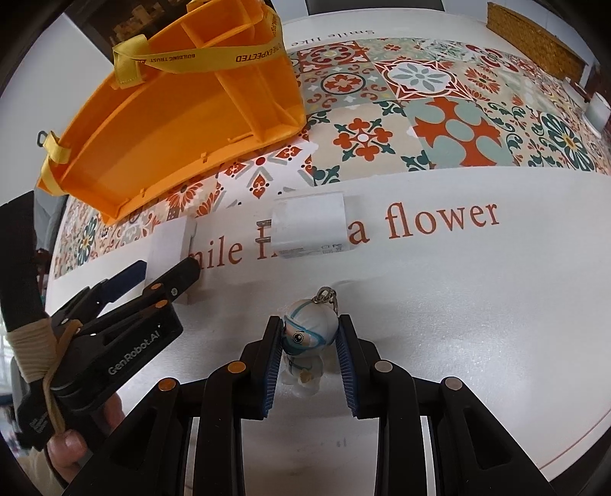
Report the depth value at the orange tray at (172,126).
14.9 cm
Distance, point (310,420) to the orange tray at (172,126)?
24.6 cm
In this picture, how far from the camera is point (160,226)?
18.6 cm
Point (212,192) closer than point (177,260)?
no
